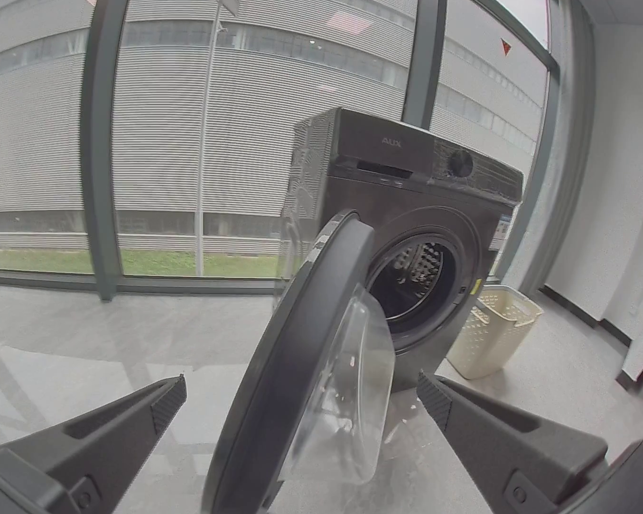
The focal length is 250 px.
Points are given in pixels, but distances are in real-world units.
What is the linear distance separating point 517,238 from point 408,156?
2.123m

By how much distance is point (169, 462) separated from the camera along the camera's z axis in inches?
17.89

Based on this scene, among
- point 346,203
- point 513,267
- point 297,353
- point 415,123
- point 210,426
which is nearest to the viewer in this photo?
point 297,353

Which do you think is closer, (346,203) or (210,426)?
(346,203)

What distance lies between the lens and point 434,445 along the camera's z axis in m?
0.658

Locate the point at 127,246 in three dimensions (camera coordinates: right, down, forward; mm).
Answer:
(-954, -52, 1001)

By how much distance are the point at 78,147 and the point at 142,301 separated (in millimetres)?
775

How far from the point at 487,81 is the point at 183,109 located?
1.717 meters

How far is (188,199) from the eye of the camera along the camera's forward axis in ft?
3.346

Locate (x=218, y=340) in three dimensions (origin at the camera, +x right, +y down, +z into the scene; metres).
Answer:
(-0.415, 0.342, 0.917)

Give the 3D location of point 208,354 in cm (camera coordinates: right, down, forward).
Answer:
(-42.3, 37.5, 83.9)

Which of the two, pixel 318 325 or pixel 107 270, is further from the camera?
pixel 107 270

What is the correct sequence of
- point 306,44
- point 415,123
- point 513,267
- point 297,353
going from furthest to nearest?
point 513,267, point 415,123, point 306,44, point 297,353

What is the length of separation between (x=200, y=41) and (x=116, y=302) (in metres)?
1.256

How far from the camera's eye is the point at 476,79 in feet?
3.748

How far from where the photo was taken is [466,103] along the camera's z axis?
1.194 metres

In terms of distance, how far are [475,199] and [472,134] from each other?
1.135m

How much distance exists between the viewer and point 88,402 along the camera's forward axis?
0.493 metres

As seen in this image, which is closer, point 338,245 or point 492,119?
point 338,245

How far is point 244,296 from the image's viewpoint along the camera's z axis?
123.6cm

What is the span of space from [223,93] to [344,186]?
2.782ft

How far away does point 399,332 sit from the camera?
69.2cm

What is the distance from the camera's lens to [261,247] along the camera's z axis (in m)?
1.242
